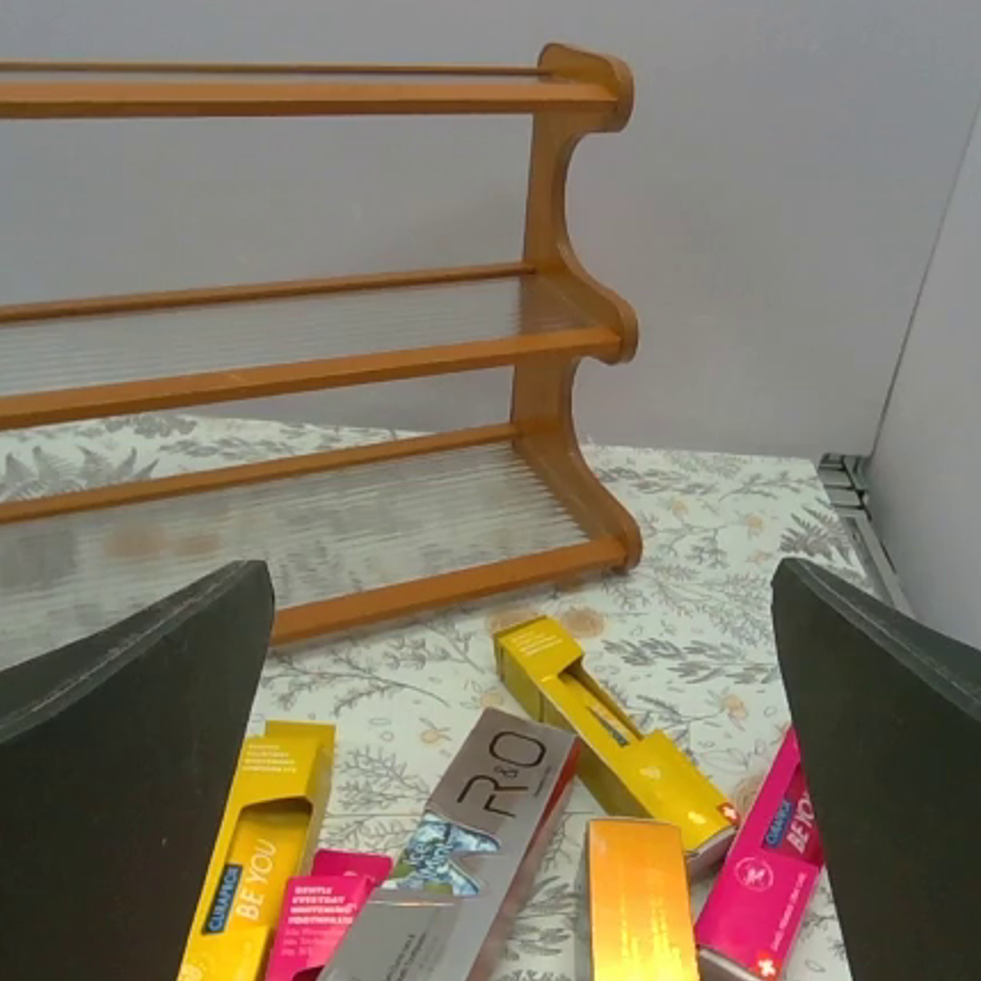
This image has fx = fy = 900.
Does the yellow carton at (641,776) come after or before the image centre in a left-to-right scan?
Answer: after
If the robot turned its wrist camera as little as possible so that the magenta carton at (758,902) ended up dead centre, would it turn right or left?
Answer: right
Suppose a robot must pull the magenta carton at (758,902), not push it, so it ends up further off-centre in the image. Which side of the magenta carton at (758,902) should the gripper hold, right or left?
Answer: right
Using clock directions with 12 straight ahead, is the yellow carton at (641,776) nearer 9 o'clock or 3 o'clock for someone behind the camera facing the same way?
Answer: 3 o'clock
